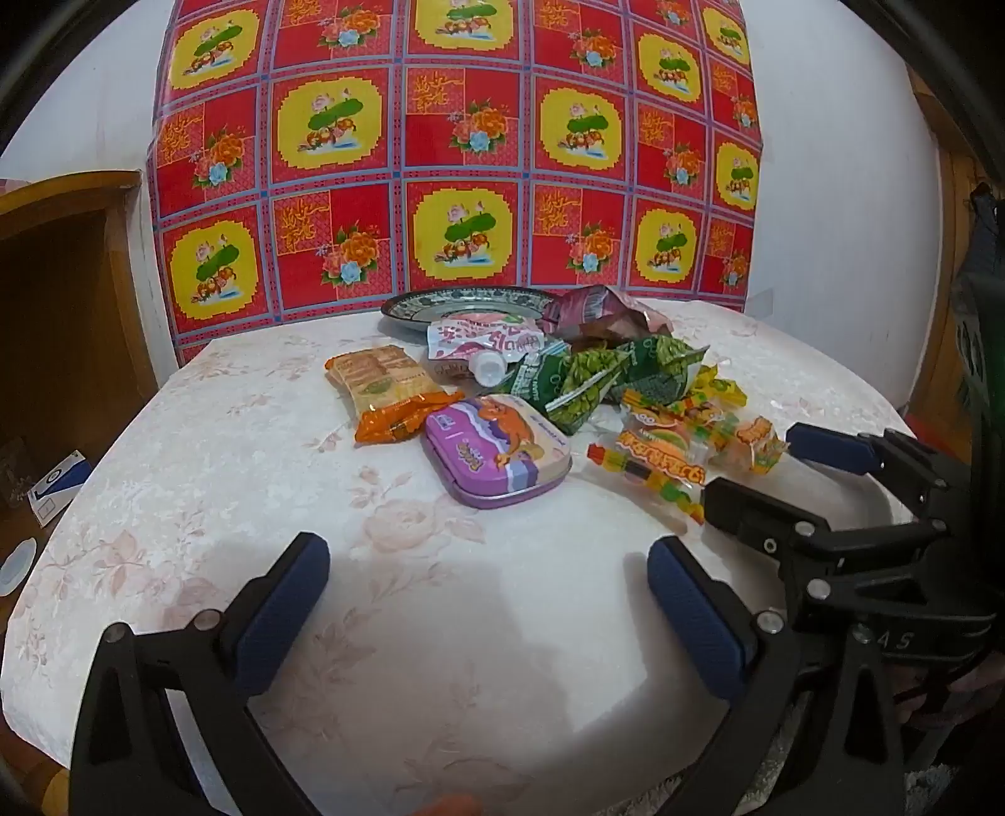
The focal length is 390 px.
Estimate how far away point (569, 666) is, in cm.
8.4
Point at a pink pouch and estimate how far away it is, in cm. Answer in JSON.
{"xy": [484, 343], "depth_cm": 21.4}
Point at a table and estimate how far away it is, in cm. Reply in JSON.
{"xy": [189, 477], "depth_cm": 14.4}
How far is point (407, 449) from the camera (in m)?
0.17
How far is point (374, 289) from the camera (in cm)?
39.9
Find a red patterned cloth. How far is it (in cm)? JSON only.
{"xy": [465, 157], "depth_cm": 34.7}
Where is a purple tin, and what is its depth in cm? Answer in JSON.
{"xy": [497, 452], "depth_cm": 14.0}
